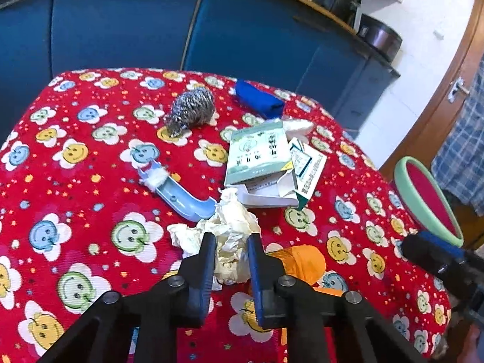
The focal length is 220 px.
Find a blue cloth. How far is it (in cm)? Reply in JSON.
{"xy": [260, 101], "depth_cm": 29.4}
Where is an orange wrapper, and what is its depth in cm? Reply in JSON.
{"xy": [303, 259], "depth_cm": 13.7}
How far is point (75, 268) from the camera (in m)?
0.109
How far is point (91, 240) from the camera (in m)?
0.128
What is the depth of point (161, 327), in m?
0.054
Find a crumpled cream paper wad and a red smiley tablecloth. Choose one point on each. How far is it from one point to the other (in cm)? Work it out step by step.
Crumpled cream paper wad: pixel (230, 233), depth ≈ 12.4 cm
Red smiley tablecloth: pixel (63, 189), depth ≈ 14.2 cm
Offset in the image plane ≈ 14.3 cm
Depth offset = 14.2 - 12.4 = 1.8 cm
Distance = √(offset in the image plane² + depth offset²) = √(14.3² + 1.8²) = 14.4 cm
